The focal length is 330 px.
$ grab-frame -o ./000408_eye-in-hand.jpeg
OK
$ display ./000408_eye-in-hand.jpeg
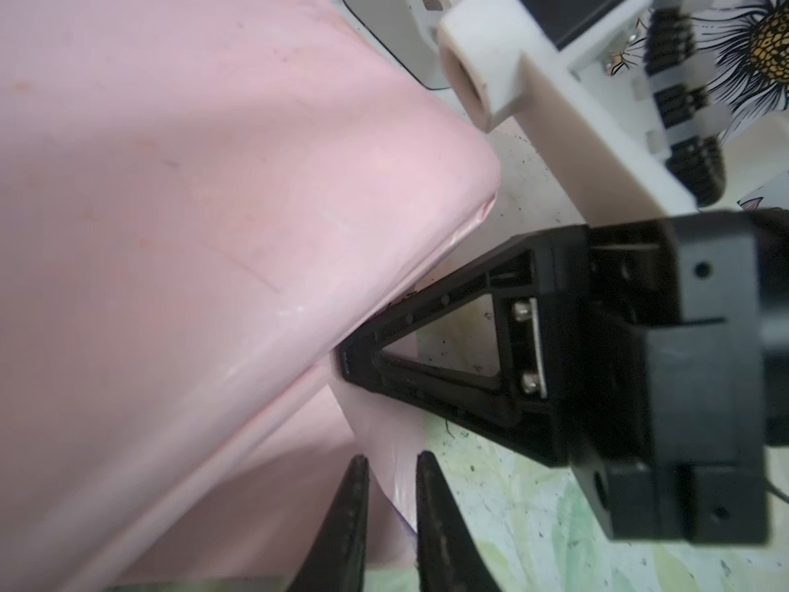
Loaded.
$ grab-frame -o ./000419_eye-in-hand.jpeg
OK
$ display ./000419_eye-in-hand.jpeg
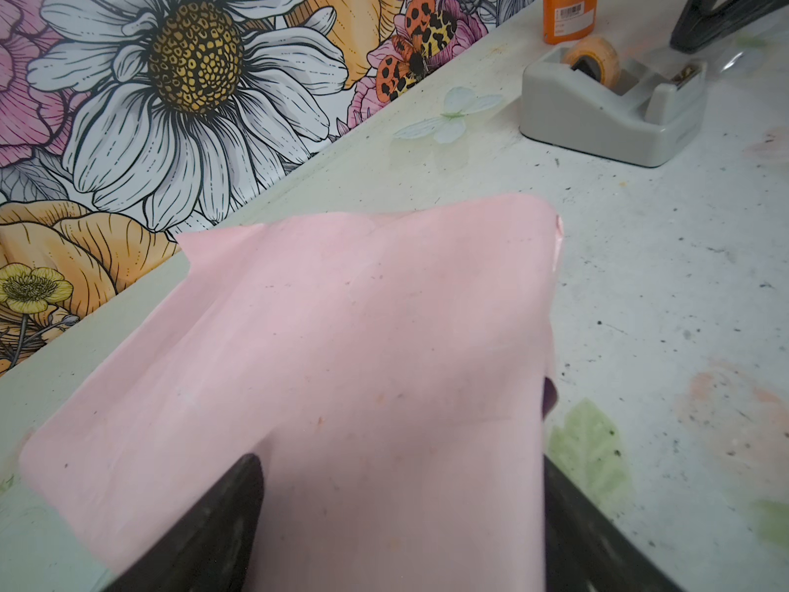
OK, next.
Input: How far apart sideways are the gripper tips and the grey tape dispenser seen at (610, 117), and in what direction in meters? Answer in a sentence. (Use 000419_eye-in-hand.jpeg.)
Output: The arm's lateral step to align the jaws with the grey tape dispenser seen at (610, 117) is 0.149 m right.
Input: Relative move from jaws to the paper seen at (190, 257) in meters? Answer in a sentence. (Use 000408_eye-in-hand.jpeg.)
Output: Expressed in the hand's own frame, the displacement to the paper seen at (190, 257) is 0.032 m left, 0.067 m up and 0.012 m back.
